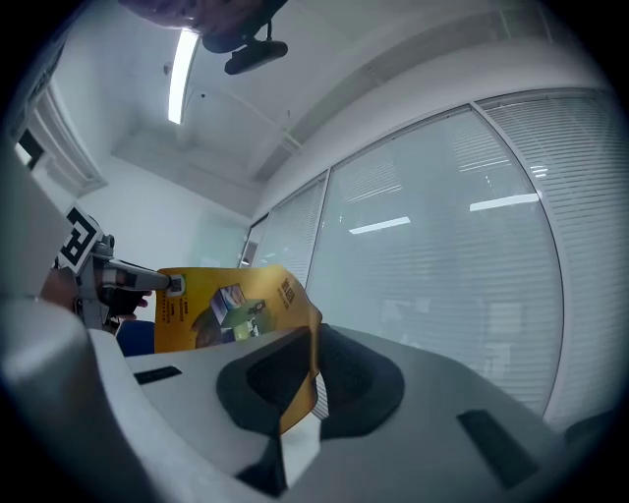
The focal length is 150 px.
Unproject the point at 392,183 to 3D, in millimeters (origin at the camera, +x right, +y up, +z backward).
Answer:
(393, 342, -665)

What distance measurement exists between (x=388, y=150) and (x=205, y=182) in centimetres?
277.3

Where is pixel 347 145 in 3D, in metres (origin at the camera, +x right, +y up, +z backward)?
(0.276, 0.894, -1.097)

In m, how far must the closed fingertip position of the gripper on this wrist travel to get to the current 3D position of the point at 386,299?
0.506

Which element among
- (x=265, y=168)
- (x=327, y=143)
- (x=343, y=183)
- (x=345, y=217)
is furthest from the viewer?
(x=265, y=168)

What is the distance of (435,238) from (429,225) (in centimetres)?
5.8

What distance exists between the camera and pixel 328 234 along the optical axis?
89.5cm

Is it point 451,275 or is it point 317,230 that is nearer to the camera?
point 451,275

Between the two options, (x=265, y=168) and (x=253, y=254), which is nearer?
(x=253, y=254)

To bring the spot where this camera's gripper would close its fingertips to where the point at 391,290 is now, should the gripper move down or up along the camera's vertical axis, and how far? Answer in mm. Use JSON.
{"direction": "down", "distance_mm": 95}

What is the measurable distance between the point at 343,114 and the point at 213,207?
2.401 m

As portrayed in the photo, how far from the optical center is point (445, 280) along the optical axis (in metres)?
0.381

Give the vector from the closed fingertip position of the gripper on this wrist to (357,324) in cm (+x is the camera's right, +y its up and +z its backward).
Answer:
(17.9, -24.8, -45.0)

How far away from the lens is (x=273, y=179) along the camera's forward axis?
251.5 centimetres

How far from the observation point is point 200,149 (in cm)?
204.0

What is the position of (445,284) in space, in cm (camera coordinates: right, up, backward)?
(41.7, -10.8, -37.8)

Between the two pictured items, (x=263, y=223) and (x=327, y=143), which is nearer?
(x=327, y=143)

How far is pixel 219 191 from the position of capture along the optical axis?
227.2 cm

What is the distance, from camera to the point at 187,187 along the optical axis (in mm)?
1889

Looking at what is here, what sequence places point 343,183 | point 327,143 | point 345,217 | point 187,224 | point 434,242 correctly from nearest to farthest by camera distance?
point 434,242, point 345,217, point 343,183, point 327,143, point 187,224

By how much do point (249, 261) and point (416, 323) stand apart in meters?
2.330

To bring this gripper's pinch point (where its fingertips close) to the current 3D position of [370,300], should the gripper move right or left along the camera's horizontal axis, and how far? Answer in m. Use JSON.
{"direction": "right", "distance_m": 0.227}

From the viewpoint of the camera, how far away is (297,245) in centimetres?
112.8

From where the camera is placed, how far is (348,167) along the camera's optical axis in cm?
99.5

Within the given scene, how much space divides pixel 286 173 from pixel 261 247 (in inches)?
46.66

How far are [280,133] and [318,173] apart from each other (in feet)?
3.967

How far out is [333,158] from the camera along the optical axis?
46.78 inches
